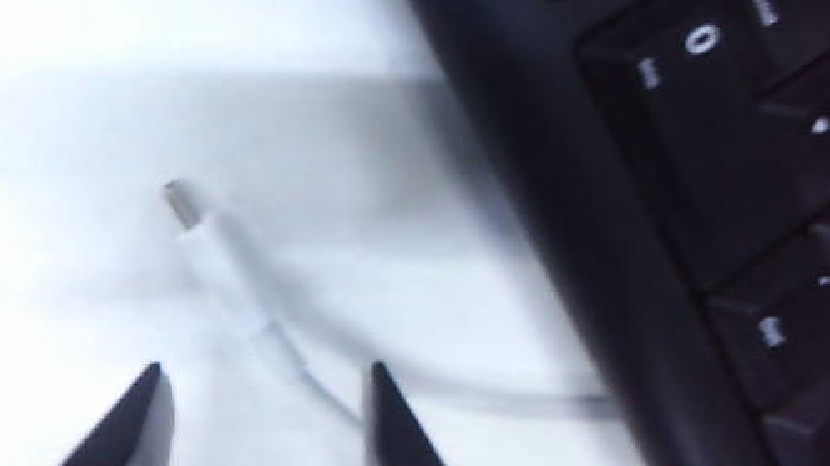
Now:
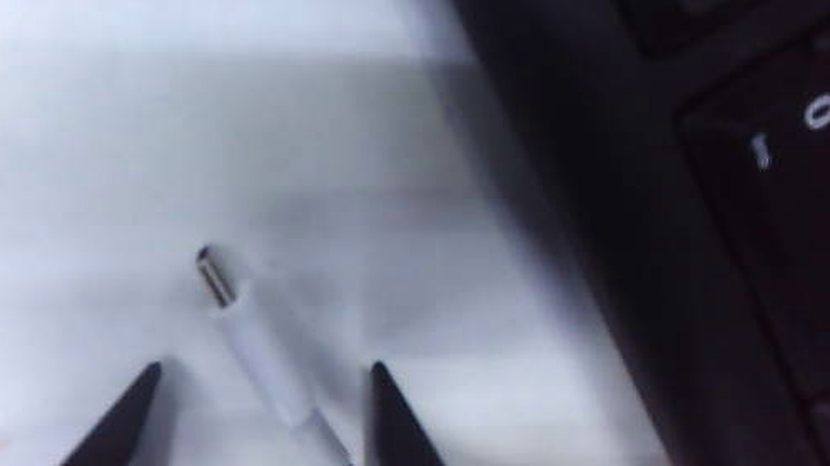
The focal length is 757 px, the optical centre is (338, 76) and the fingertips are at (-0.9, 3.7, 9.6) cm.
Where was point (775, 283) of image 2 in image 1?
[668, 189]
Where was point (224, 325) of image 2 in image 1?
[188, 245]
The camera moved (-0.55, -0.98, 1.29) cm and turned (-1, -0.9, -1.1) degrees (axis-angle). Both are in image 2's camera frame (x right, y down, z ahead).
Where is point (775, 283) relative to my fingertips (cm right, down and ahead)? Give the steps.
In image 1: (668, 189)
Lens distortion: small
Without the rotation = (668, 189) rotated by (1, 0.9, 1.1) degrees = (679, 183)
Parallax in y = 183 - 283 = -100 px
Pixels from centre = 183 - 76 = 107 px
Depth = (focal length * move down - pixels from centre * move ahead) / parallax = (757 * (-0.98) - 107 * 1.29) / (-100) = (-741.86 - 138.03) / (-100) = -879.89 / (-100) = 8.8 cm
Right of the camera = (x - centre x) * depth / focal length = (775 - 338) * 8.8 / 757 = 5.1 cm
Down from the camera = (y - centre y) * depth / focal length = (283 - 76) * 8.8 / 757 = 2.4 cm
From the fingertips = (right, down, depth) - fingertips = (5.1, 2.4, 8.8) - (-0.9, 3.7, 9.6) = (6.0, -1.3, -0.8) cm
If I closed now, would that point be between the fingertips? no
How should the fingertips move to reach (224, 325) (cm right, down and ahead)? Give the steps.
In image 1: (188, 245)
Lens distortion: small
Without the rotation = (188, 245) rotated by (1, 0.9, 1.1) degrees = (198, 228)
Parallax in y = 228 - 325 = -97 px
Pixels from centre = 228 - 76 = 152 px
Depth = (focal length * move down - pixels from centre * move ahead) / parallax = (757 * (-0.98) - 152 * 1.29) / (-97) = (-741.86 - 196.08) / (-97) = -937.94 / (-97) = 9.7 cm
Right of the camera = (x - centre x) * depth / focal length = (224 - 338) * 9.7 / 757 = -1.5 cm
Down from the camera = (y - centre y) * depth / focal length = (325 - 76) * 9.7 / 757 = 3.2 cm
From the fingertips = (right, down, depth) - fingertips = (-1.5, 3.2, 9.7) - (-0.9, 3.7, 9.6) = (-0.6, -0.5, 0.1) cm
If I closed now, would that point be between the fingertips? yes
